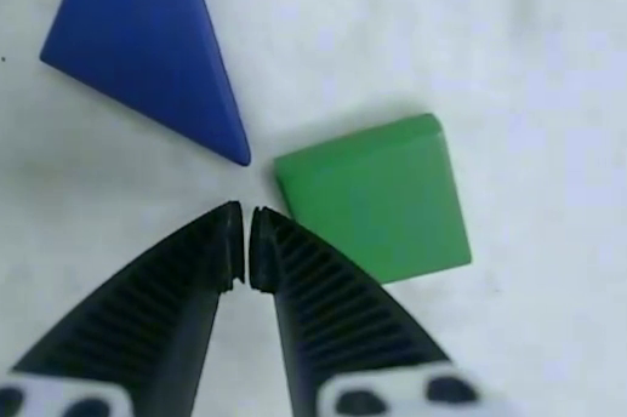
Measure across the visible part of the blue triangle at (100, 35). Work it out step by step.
Actual span ≈ 3.4 cm
Endpoints: (40, 54), (205, 5)
Apparent span = √((205 − 40)² + (54 − 5)²) = 172 px
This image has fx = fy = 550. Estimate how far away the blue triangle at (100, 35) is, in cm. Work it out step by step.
Distance from the camera = focal length × actual span ÷ apparent span = 550 × 3.4 ÷ 172 = 10.9 cm
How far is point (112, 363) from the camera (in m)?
0.084
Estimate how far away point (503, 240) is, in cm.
12.7
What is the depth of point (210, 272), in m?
0.109
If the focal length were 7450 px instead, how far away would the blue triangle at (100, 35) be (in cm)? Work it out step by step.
Distance from the camera = focal length × actual span ÷ apparent span = 7450 × 3.4 ÷ 172 = 147.3 cm
